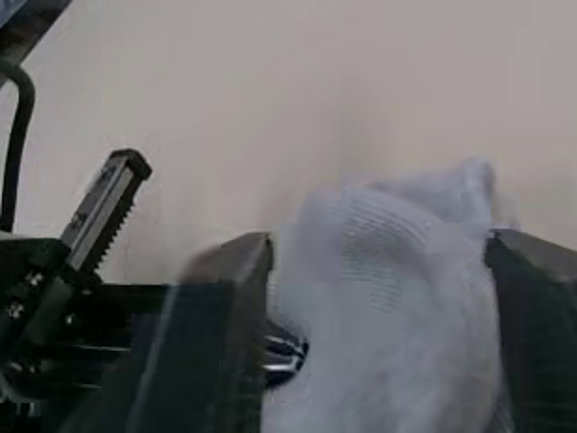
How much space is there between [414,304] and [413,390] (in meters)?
0.017

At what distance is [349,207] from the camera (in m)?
0.158

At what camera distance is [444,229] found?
14.3 cm

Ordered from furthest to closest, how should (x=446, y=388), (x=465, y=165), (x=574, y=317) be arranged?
1. (x=465, y=165)
2. (x=446, y=388)
3. (x=574, y=317)

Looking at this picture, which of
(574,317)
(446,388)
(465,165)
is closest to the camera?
(574,317)

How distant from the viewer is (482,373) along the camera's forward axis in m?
0.122

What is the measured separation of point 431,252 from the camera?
13.8 centimetres

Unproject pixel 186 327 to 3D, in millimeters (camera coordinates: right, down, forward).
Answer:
(-10, 11, 73)

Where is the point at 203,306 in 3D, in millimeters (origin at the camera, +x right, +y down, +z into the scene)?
(-8, 9, 76)

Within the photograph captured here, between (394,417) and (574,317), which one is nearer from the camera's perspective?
(574,317)

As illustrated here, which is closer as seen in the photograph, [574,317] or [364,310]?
[574,317]

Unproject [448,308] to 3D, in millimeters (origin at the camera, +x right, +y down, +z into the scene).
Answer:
(29, 16, 129)

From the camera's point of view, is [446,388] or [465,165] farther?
[465,165]

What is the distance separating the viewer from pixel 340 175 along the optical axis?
247 millimetres

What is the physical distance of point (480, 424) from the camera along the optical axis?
0.125m

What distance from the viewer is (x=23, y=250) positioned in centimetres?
20.4

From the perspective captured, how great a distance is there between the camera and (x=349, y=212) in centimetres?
15.6

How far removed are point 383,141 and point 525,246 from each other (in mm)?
150

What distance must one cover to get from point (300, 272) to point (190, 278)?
85 millimetres

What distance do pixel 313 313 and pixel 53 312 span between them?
8.0 centimetres

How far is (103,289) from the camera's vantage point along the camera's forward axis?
0.700 feet

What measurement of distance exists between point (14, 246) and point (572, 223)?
0.145 metres

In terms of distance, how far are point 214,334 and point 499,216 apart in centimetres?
12.7
